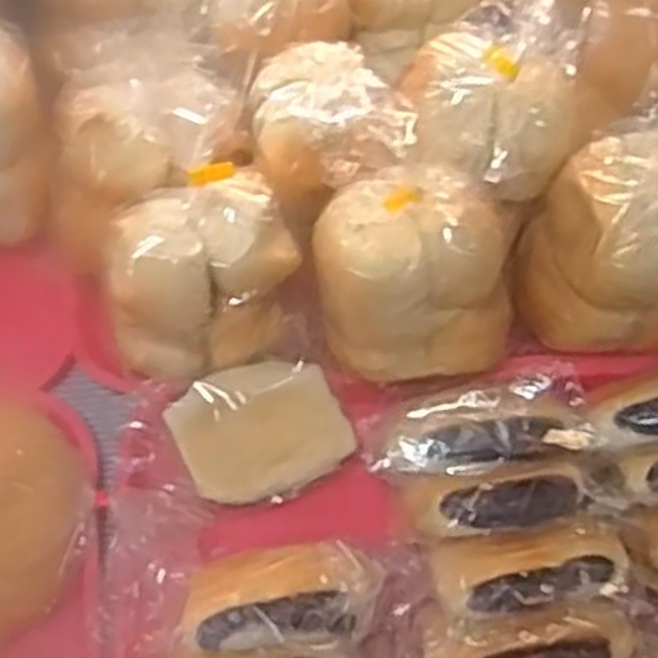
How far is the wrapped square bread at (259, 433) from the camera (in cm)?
58.5
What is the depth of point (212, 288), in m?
0.541
